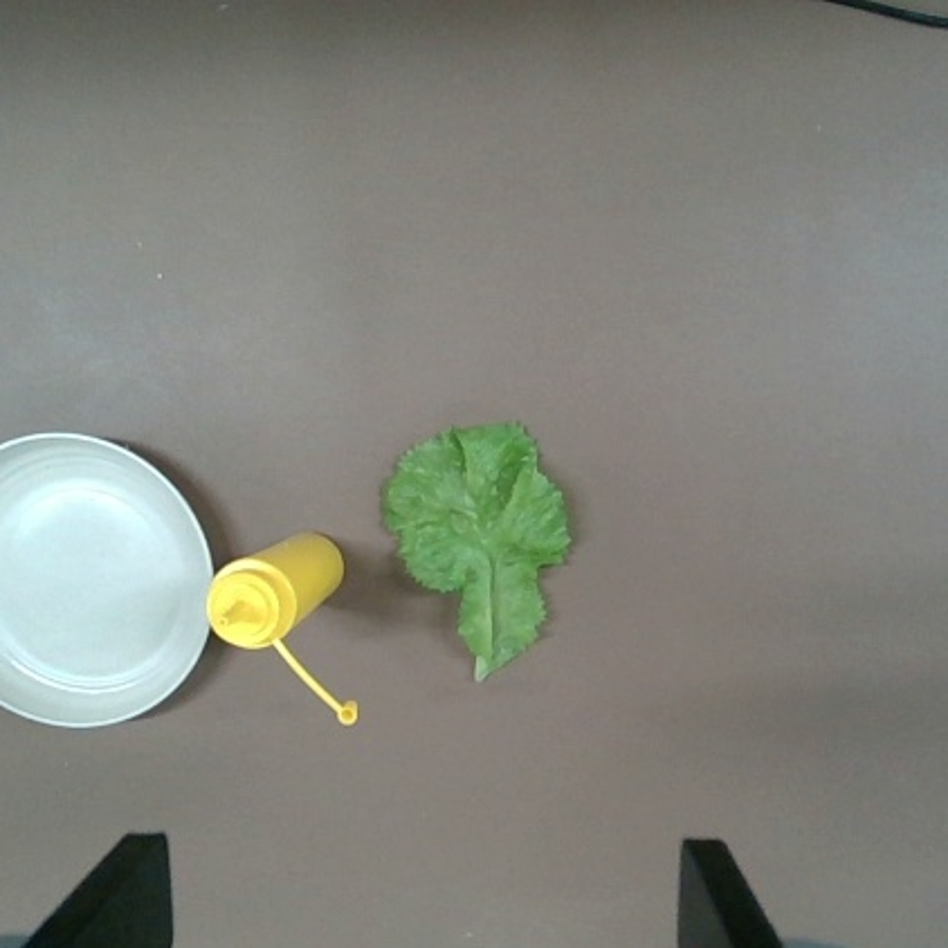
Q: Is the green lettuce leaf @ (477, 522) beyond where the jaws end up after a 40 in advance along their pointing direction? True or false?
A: False
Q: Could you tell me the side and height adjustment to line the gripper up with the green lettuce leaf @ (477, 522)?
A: 0.2 in right, 1.0 in up
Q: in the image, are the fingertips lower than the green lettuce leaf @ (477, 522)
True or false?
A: True
